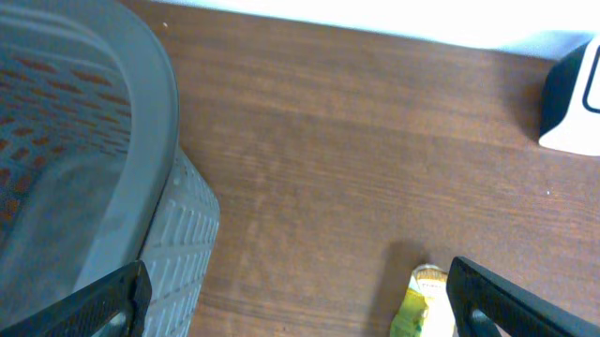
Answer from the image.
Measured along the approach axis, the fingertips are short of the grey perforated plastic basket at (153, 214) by 34 mm.
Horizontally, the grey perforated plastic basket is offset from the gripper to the left.
